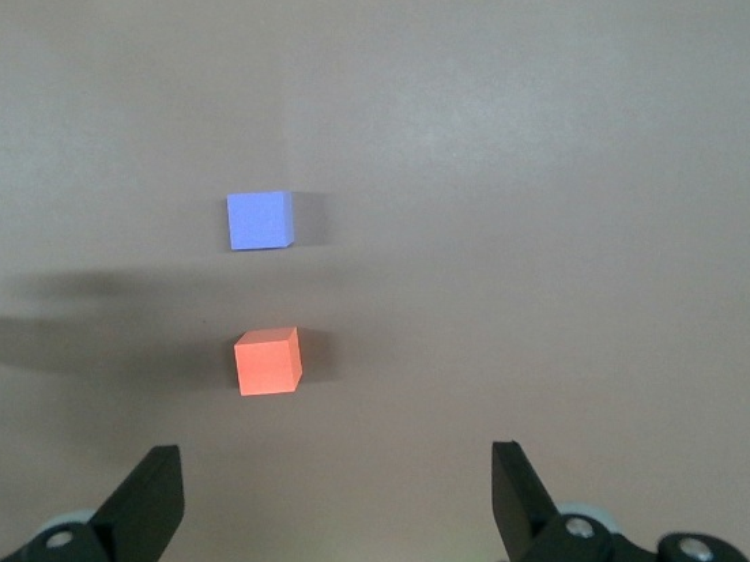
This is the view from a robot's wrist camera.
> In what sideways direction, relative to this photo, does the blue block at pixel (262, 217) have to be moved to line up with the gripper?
Right
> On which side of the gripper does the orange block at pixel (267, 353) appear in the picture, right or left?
Left
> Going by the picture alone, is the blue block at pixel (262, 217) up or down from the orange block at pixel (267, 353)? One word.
Up
